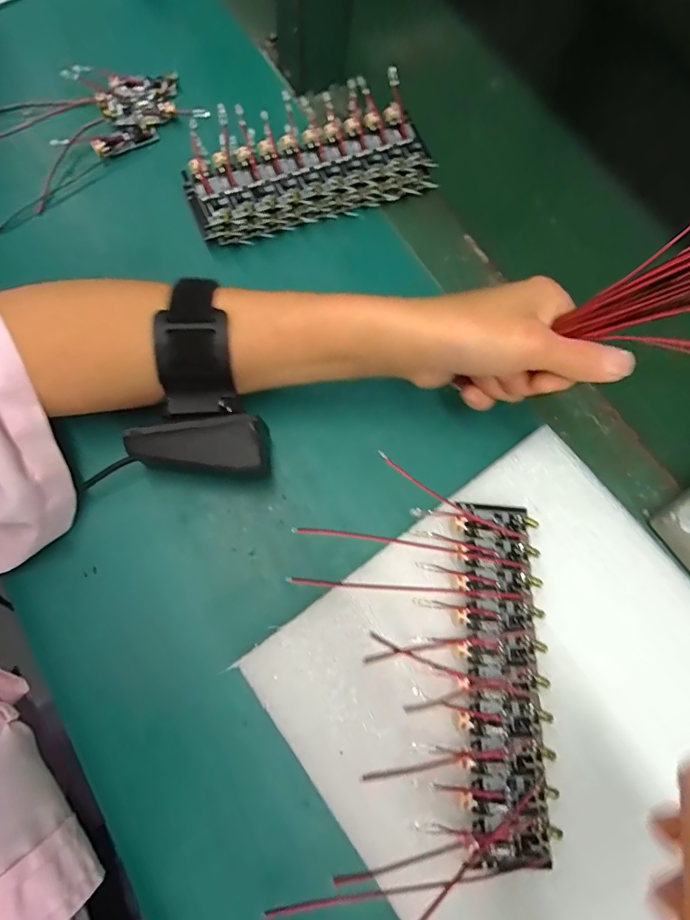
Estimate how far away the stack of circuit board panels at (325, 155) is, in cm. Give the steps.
Edge pixels: (184, 190), (413, 124)
Real size ~ 16.5 cm
Size in the image = sqrt((413 - 184)**2 + (190 - 124)**2) = 238 px
Focal length ~ 480 px
Distance = focal length * real size / size in the image = 480 * 16.5 / 238 = 33.3 cm
